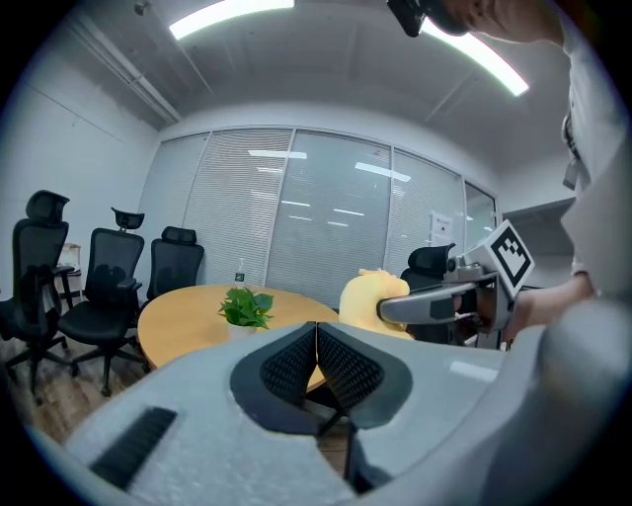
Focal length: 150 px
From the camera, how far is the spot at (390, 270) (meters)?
1.43m
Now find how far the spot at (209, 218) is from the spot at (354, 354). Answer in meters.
1.81m
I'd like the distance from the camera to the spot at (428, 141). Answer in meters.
1.51m
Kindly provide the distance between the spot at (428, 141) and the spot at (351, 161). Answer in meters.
1.28m
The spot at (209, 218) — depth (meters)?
1.39m
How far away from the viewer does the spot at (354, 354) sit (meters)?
0.07m
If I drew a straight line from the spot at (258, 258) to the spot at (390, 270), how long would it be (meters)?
1.33m
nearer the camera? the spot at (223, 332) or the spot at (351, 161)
the spot at (223, 332)
